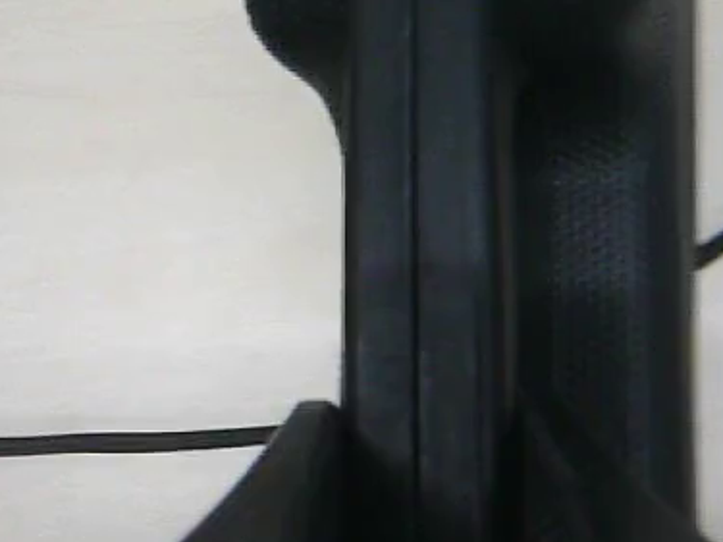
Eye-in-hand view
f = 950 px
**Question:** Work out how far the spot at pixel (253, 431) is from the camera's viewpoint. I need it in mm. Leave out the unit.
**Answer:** 321

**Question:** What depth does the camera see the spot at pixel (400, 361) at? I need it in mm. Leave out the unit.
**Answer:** 104

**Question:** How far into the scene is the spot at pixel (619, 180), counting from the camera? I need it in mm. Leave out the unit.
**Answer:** 136

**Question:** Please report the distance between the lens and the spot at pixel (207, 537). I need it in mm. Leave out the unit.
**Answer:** 85

